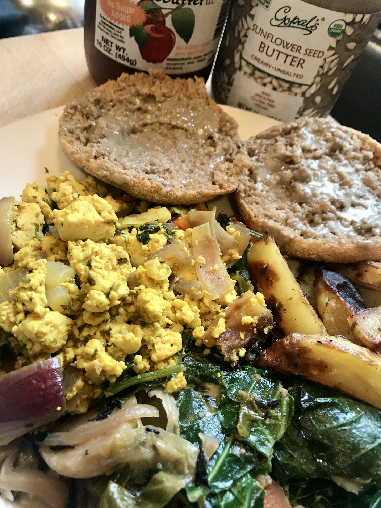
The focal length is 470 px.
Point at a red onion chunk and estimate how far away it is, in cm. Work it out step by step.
Location: (210, 263)
Endpoints: (198, 225), (220, 296)
Apparent span = √((220 - 198)² + (296 - 225)²) = 74 px
Physical span ≈ 3.1 cm
Depth = focal length · physical span / apparent span = 470 · 3.1 / 74 = 19.7 cm
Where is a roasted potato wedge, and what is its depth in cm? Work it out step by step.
Location: (281, 288)
Endpoints: (255, 243), (307, 333)
Apparent span = √((307 - 255)² + (333 - 243)²) = 104 px
Physical span ≈ 4.6 cm
Depth = focal length · physical span / apparent span = 470 · 4.6 / 104 = 20.8 cm
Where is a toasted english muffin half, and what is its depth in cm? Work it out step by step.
Location: (155, 138)
Endpoints: (62, 114), (246, 161)
Apparent span = √((246 - 62)² + (161 - 114)²) = 190 px
Physical span ≈ 9.6 cm
Depth = focal length · physical span / apparent span = 470 · 9.6 / 190 = 23.7 cm
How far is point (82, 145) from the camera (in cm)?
22.5
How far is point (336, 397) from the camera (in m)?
0.184
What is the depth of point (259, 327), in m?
0.196
